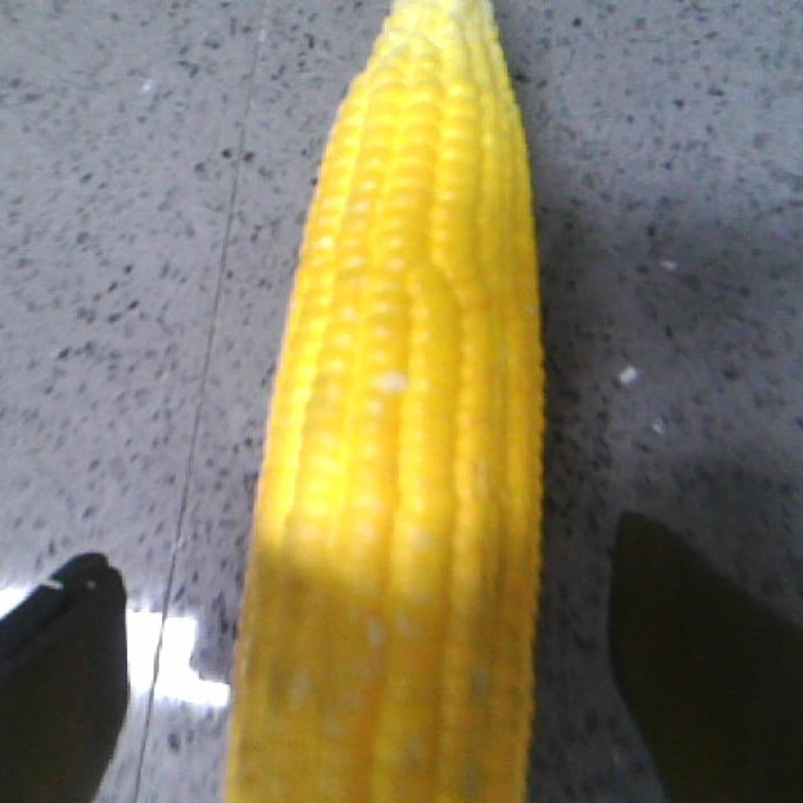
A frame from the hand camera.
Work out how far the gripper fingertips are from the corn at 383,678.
roughly 1.0 cm

